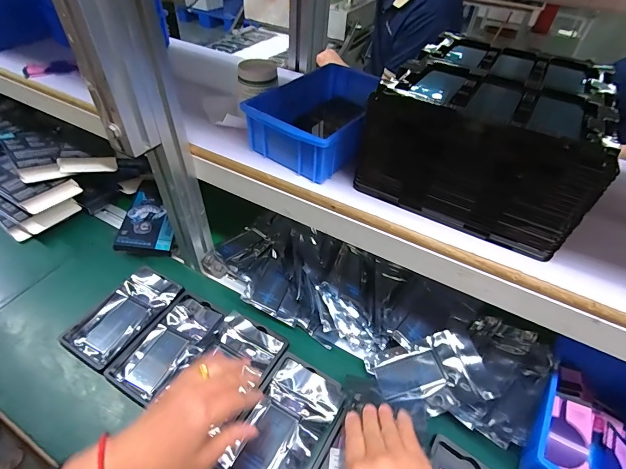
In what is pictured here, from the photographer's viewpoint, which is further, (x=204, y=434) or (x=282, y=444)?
(x=282, y=444)

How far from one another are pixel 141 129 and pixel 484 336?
1.698 feet

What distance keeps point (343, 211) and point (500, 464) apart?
1.162 feet

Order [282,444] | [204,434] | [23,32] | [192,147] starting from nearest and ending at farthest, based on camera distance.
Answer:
[204,434] < [282,444] < [192,147] < [23,32]

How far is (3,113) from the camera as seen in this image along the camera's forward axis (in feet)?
2.700

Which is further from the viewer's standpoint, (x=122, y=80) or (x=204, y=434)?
(x=122, y=80)

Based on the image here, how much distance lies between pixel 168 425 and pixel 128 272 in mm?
355

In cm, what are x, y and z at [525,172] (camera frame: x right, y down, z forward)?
(18.9, -5.5, 31.4)

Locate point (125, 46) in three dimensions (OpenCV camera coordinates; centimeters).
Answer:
(-18.6, -18.7, 35.1)

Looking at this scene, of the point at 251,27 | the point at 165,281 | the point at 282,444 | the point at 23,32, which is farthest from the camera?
the point at 251,27

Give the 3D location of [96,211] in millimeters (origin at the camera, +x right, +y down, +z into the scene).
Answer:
(-425, -45, 694)

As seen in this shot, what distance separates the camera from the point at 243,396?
35.9 cm

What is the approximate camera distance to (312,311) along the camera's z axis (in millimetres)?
539

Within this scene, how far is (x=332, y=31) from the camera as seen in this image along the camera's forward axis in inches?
55.43

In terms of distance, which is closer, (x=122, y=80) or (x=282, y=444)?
(x=122, y=80)

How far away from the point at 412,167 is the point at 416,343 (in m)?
0.254

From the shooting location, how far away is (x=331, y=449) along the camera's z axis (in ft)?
1.396

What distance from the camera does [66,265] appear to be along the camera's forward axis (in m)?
0.607

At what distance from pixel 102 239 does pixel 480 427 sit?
654 mm

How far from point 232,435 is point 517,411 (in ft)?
1.107

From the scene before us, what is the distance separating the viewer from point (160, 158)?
44.6 centimetres

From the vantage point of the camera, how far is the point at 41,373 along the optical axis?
1.549ft

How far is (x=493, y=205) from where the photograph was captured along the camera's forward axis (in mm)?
349
